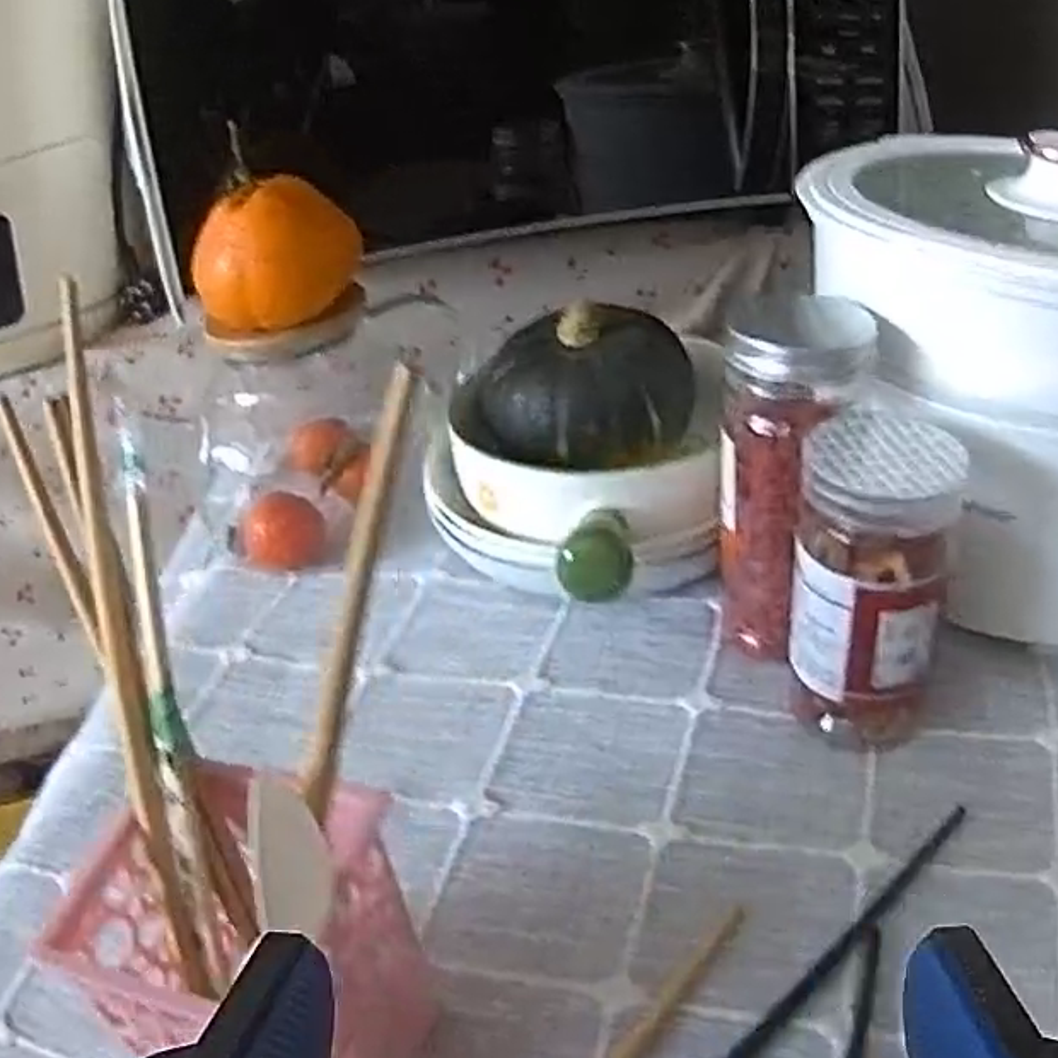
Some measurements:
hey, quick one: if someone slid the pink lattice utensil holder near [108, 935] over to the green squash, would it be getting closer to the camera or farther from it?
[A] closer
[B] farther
[B]
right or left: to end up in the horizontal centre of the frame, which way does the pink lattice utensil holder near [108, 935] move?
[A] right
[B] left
[A]
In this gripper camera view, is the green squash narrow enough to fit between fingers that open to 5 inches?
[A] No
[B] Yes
[B]
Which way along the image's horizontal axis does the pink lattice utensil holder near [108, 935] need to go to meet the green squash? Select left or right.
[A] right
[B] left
[A]
